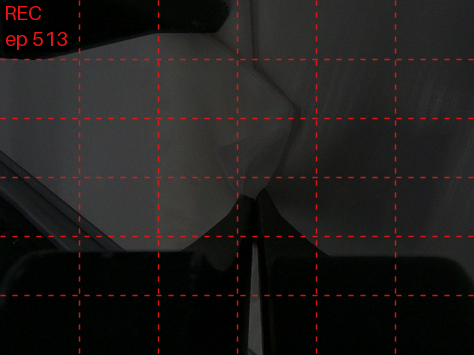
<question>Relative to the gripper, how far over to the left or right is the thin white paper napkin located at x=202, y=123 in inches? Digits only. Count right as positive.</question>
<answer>-1.0</answer>
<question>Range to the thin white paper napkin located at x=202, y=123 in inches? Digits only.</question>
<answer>6.4</answer>
